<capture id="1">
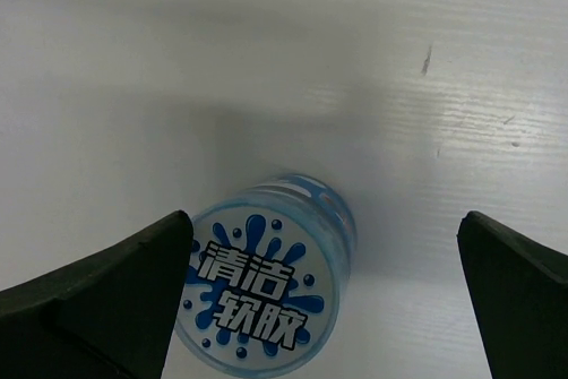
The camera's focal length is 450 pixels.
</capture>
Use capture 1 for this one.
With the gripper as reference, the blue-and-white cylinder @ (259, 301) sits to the left.
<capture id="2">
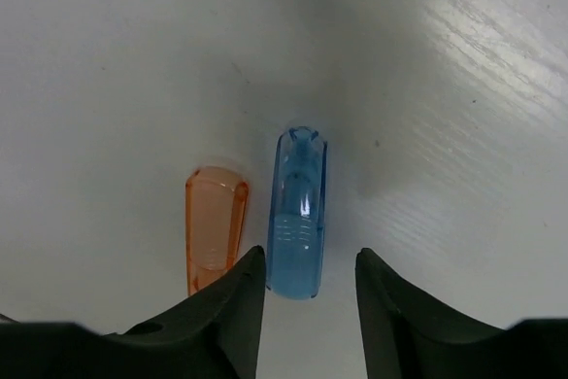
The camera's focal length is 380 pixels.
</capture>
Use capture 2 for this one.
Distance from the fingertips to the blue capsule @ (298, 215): 2 centimetres.
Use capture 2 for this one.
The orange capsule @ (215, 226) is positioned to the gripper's left.
